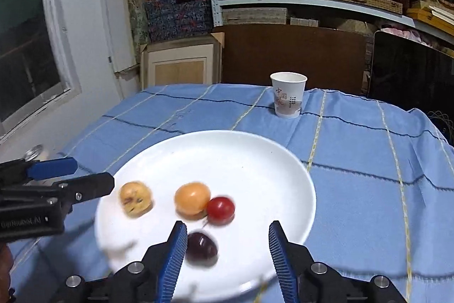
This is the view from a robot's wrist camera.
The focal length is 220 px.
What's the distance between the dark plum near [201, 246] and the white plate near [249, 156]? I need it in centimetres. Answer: About 16.3 cm
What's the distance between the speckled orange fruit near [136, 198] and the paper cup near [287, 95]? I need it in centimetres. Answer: About 32.4 cm
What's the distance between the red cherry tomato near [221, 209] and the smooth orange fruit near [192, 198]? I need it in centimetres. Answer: About 3.4 cm
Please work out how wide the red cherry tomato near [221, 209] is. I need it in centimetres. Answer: About 3.0 cm
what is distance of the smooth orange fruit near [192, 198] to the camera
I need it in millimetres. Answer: About 235 mm
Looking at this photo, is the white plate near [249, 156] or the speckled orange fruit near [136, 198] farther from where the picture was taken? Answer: The white plate
